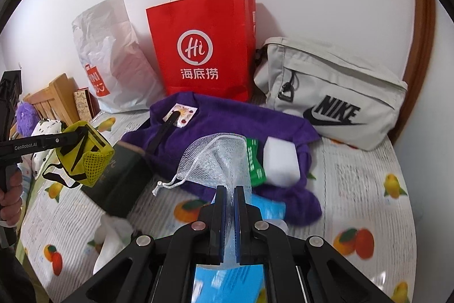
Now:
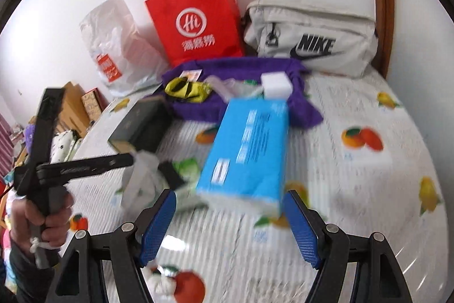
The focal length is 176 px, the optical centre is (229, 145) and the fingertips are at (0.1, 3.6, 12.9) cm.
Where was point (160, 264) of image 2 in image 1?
out of view
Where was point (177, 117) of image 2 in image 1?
[158, 172]
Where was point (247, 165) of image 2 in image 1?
[222, 291]
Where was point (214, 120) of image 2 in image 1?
[198, 192]
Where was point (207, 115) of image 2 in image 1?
[192, 184]
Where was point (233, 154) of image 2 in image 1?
[209, 275]
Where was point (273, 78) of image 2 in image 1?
[280, 151]
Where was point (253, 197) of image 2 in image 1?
out of view
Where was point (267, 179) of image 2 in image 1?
out of view
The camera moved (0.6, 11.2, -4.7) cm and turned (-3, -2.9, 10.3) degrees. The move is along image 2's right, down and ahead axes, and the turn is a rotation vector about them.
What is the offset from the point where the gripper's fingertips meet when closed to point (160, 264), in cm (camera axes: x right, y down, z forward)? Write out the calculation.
In image 1: out of view, so can't triangulate
Estimated depth: about 17.4 cm
Right of the camera: about -8.8 cm
Down from the camera: about 15.1 cm
From the fingertips = (right, down, depth) - fingertips = (-8.8, 15.1, 17.4) - (0.1, 3.6, 12.9) = (-8.9, 11.5, 4.5) cm
Between the fingers? no
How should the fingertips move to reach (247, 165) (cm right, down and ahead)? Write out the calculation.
In image 1: (222, 291)
Lens distortion: too large to triangulate
Estimated depth: about 18.0 cm
Right of the camera = (x - centre x) * depth / focal length = (247 - 229) * 18.0 / 176 = 1.8 cm
Down from the camera = (y - centre y) * depth / focal length = (165 - 145) * 18.0 / 176 = 2.0 cm
From the fingertips = (right, down, depth) - fingertips = (1.8, 2.0, 18.0) - (0.1, 3.6, 12.9) = (1.7, -1.6, 5.1) cm
Between the fingers? no
